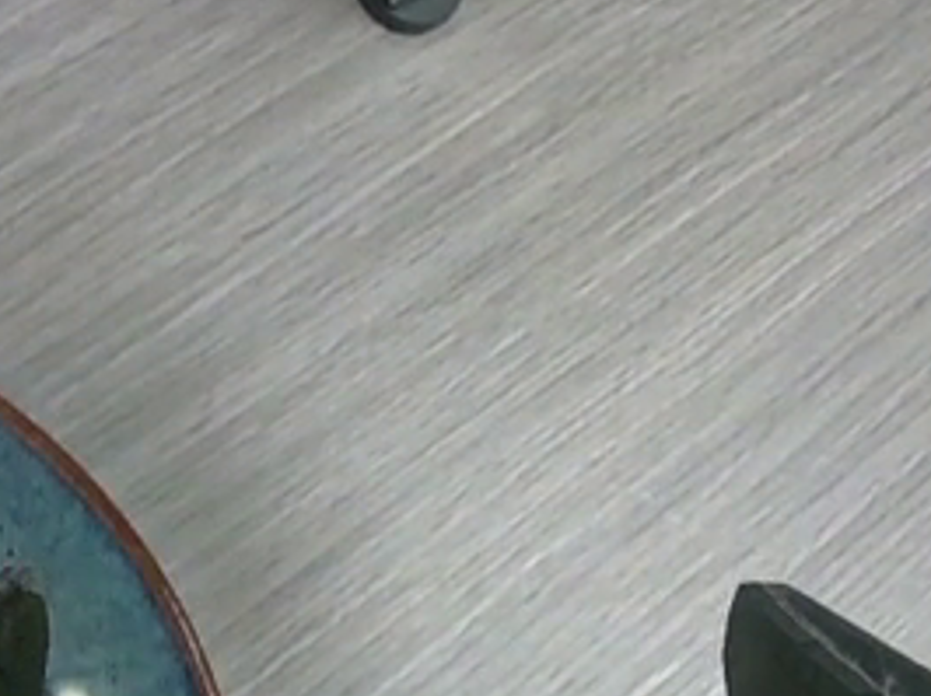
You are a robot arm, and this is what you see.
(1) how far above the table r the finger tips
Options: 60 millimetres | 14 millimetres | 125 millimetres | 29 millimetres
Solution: 125 millimetres
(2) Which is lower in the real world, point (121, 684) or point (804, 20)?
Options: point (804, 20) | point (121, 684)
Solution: point (804, 20)
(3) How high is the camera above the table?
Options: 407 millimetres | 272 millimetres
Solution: 272 millimetres
